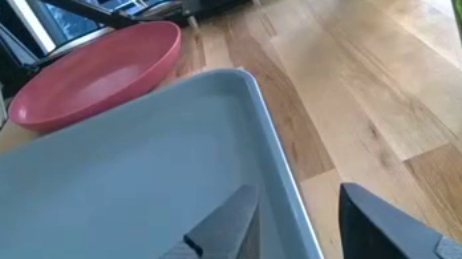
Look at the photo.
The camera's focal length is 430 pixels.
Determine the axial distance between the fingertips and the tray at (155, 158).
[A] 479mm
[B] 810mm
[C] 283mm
C

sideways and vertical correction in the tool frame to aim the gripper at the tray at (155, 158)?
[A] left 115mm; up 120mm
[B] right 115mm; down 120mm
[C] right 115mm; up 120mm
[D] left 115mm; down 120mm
D

